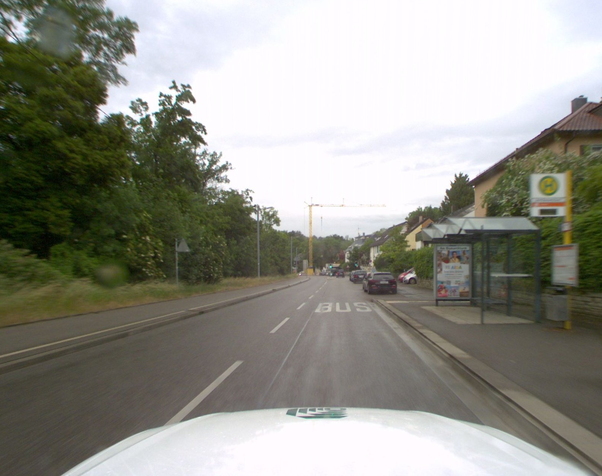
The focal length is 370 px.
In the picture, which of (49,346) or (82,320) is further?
(82,320)

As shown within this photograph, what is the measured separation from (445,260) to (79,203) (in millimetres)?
16406

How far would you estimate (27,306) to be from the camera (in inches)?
404

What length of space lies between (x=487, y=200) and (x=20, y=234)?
19896mm

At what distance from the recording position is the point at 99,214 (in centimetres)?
1810

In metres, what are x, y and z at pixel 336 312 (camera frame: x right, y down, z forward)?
(1.34, 2.73, 13.36)

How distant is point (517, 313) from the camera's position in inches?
404

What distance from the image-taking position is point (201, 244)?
92.8 ft

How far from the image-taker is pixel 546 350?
225 inches

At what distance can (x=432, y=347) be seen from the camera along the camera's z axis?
6605 mm

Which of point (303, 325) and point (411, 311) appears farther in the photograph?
point (411, 311)

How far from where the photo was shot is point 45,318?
1021 cm

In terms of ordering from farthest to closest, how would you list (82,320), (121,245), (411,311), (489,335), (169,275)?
1. (169,275)
2. (121,245)
3. (411,311)
4. (82,320)
5. (489,335)

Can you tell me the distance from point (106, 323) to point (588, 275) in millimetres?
13038

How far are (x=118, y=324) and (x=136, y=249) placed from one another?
10444mm

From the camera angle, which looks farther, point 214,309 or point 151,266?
point 151,266

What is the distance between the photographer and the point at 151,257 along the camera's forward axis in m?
20.1

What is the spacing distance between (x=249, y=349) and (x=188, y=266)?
20578 mm

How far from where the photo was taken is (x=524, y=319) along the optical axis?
9.31 metres

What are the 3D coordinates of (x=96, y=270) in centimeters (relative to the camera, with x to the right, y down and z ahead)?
(-875, 143, 1586)

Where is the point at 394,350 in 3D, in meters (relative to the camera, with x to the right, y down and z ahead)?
(1.78, 2.11, 6.75)

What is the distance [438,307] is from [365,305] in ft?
12.8

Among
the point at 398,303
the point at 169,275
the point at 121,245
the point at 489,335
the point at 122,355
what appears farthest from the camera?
the point at 169,275
